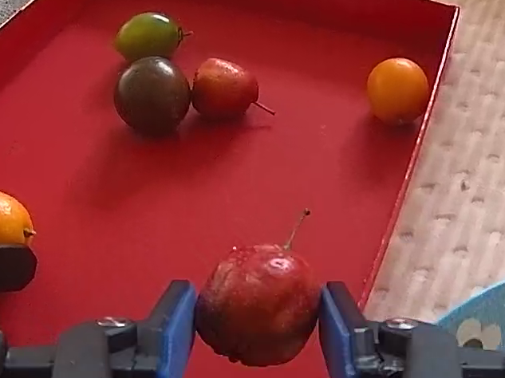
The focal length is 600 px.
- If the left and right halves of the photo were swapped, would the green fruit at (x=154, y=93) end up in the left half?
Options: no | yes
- no
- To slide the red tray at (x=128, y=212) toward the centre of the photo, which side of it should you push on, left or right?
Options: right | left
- left
